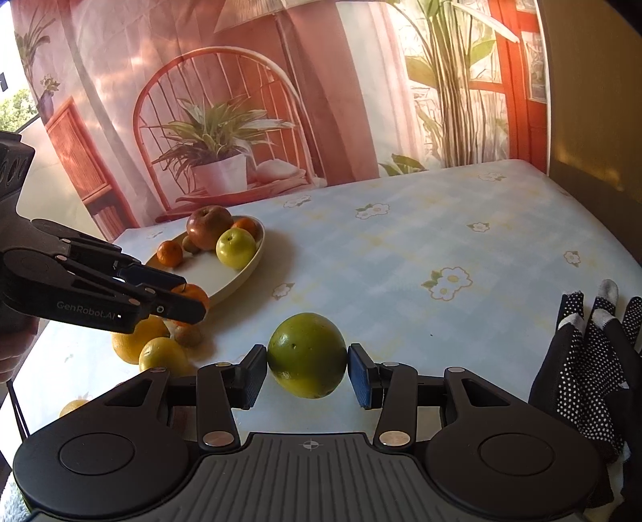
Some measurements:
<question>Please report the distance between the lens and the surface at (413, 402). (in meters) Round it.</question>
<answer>Roughly 0.07 meters</answer>
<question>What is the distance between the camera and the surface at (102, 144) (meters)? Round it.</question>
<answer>Roughly 0.58 meters</answer>
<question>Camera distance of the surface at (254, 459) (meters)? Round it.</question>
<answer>Roughly 0.05 meters</answer>
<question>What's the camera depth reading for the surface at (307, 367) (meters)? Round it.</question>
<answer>Roughly 0.13 meters</answer>
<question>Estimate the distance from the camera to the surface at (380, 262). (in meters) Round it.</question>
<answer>Roughly 0.29 meters</answer>
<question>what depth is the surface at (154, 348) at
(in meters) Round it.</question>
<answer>Roughly 0.23 meters</answer>
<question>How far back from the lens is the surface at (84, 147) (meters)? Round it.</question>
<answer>Roughly 0.58 meters</answer>
